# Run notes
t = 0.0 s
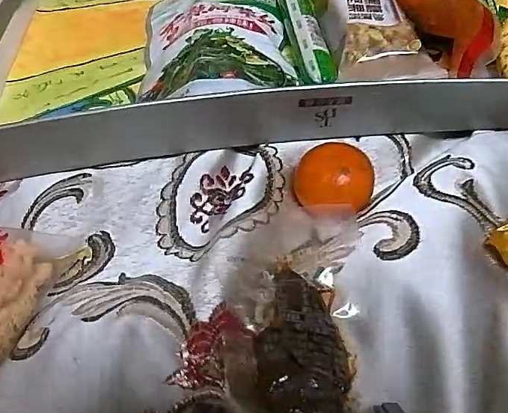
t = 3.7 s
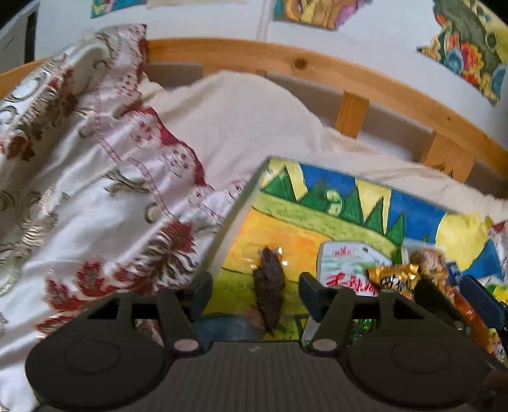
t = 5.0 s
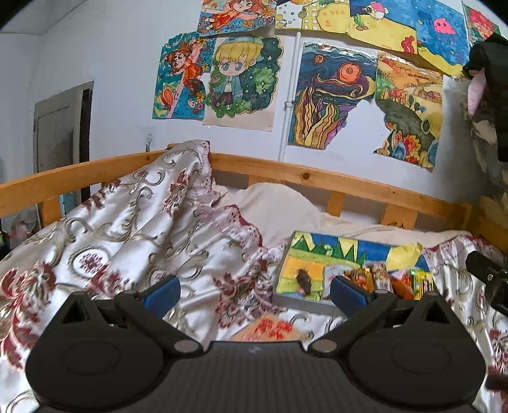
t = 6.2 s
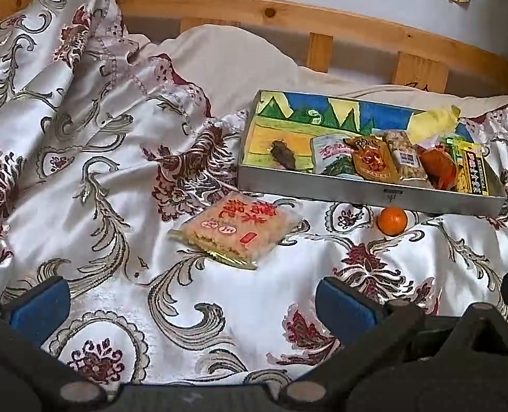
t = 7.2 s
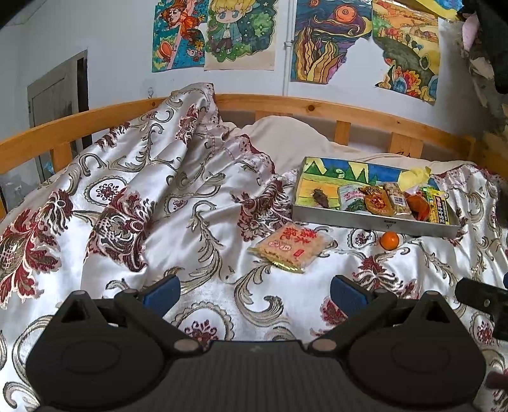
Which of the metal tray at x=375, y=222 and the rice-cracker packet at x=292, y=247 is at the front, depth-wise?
rice-cracker packet

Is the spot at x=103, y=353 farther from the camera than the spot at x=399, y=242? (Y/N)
N.

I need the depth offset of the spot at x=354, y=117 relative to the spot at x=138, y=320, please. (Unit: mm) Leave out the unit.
563

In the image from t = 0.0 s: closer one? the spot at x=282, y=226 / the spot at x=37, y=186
spot at x=282, y=226

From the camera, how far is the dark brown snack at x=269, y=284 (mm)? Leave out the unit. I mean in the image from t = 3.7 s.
201

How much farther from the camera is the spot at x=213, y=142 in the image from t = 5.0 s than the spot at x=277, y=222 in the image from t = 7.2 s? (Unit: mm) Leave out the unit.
387

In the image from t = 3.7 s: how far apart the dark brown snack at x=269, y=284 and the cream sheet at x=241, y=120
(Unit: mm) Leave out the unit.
239

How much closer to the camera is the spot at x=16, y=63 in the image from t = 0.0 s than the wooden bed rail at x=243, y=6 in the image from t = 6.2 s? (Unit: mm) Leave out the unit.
352

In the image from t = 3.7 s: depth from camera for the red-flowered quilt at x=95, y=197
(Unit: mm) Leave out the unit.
192

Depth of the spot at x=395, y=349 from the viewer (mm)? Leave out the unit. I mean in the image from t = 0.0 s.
168

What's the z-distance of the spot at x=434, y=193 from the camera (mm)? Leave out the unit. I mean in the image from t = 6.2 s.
426

